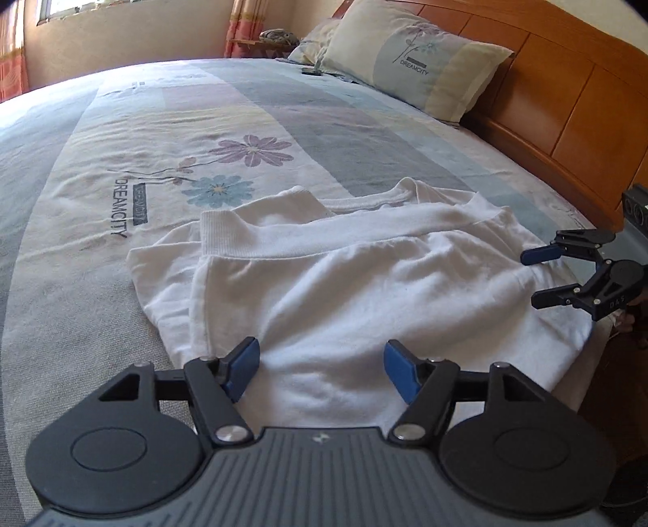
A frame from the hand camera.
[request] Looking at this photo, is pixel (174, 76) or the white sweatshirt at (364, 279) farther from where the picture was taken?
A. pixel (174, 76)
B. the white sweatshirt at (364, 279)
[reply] A
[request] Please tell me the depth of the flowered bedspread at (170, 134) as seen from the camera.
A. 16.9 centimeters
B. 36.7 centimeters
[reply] B
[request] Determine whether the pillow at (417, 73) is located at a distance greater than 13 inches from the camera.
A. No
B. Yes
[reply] B
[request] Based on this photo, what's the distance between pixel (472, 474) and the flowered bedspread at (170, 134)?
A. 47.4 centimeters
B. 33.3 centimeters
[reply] A
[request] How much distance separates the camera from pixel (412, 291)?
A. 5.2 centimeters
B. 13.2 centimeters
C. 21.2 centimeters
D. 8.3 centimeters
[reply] C
